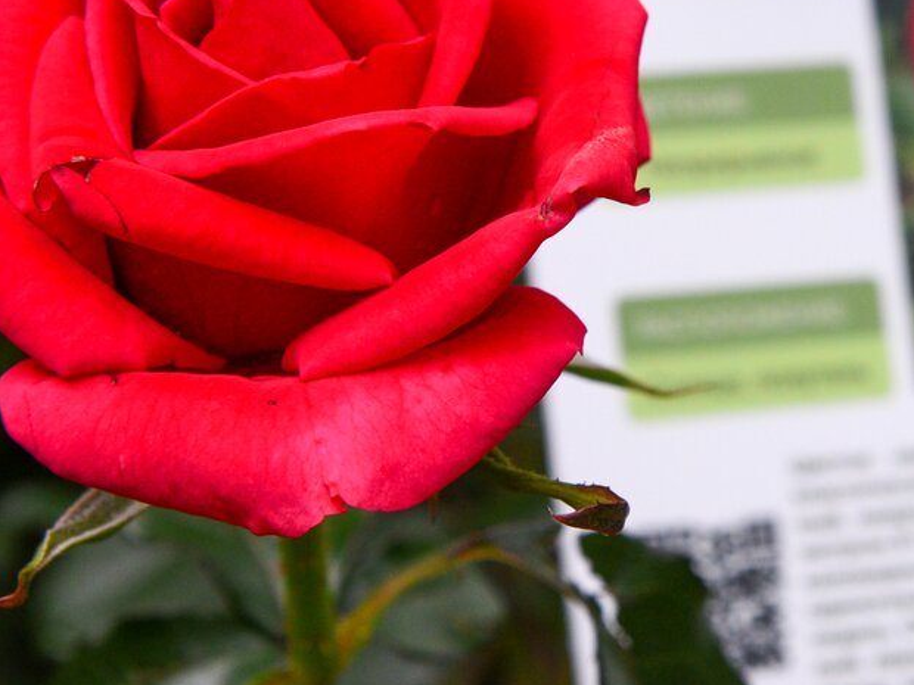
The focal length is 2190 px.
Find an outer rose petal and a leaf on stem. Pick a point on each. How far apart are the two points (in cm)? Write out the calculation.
Outer rose petal: pixel (295, 422), depth ≈ 23.9 cm
Leaf on stem: pixel (70, 536), depth ≈ 25.1 cm
Offset across the image ≈ 3.1 cm
Depth offset = 25.1 - 23.9 = 1.2 cm
Straight-line distance = √(offset across the image² + depth offset²) = √(3.1² + 1.2²) = 3.3 cm
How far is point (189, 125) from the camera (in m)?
0.248
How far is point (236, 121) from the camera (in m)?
0.249
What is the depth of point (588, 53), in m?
0.262
